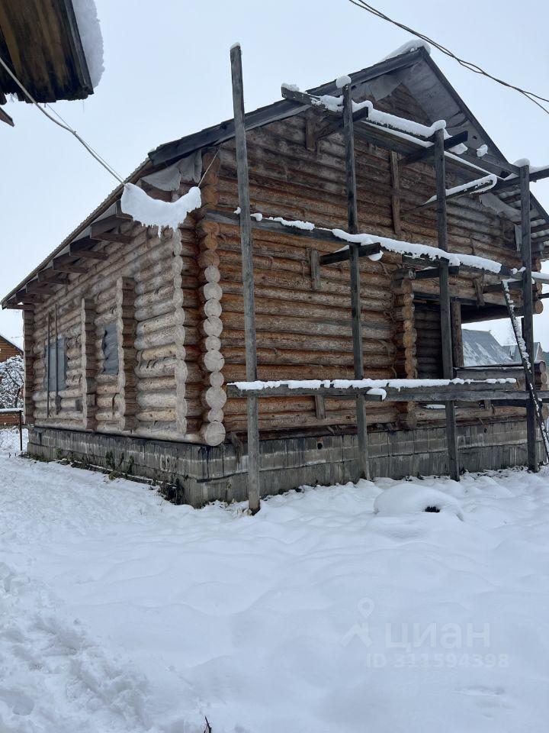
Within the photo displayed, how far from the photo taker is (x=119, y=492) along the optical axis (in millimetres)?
7133

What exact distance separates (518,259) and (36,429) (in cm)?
1294

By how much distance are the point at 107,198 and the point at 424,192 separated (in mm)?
5948

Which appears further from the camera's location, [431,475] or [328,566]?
[431,475]

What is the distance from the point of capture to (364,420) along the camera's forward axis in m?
6.81

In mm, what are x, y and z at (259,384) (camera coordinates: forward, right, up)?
(5648, -165, -199)

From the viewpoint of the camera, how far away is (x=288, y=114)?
21.2ft

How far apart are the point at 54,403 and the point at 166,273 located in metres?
6.62

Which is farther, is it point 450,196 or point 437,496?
point 450,196

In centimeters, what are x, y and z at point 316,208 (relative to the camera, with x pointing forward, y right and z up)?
(805, 67, 250)

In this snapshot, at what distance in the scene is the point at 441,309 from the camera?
746 centimetres

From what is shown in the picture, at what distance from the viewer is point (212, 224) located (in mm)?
6570

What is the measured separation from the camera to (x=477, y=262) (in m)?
7.71

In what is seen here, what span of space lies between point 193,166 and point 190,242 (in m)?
0.97

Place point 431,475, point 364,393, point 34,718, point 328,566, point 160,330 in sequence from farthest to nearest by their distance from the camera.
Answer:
point 431,475 → point 160,330 → point 364,393 → point 328,566 → point 34,718

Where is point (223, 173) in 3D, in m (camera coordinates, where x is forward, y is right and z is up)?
(6.93, -0.69, 2.62)

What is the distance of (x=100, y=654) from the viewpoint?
108 inches

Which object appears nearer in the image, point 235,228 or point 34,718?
point 34,718

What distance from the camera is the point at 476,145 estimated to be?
9.83m

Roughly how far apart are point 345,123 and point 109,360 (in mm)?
5572

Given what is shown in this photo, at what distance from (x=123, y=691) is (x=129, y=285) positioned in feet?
21.7

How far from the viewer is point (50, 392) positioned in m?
12.6

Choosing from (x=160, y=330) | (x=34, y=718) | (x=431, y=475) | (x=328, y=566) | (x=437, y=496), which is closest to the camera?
(x=34, y=718)
